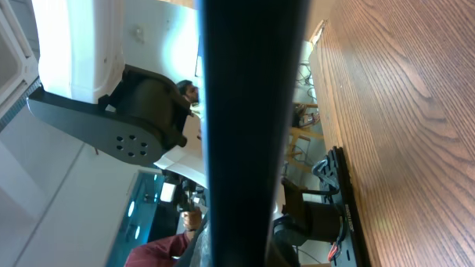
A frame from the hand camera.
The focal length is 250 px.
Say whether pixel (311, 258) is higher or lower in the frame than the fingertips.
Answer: lower
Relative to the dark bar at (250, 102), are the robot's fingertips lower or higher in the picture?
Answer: lower
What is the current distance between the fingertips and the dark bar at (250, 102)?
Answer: roughly 63mm
